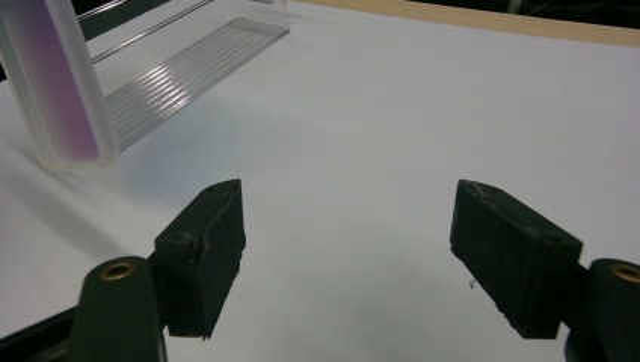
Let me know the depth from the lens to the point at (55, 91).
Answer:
Approx. 0.196 m.
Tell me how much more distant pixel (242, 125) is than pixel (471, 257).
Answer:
Approx. 0.192 m.
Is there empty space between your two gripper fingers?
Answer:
Yes, there is.
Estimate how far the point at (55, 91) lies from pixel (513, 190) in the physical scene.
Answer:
Approx. 0.289 m.
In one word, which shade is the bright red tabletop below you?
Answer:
White
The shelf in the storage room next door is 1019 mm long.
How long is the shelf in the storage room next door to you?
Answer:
The shelf is 1019 mm long.
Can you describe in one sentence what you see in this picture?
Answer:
Two dark gripper fingers are held open above a white tabletop, with a clear plastic rack and a translucent, purple-tinted object at the upper left.
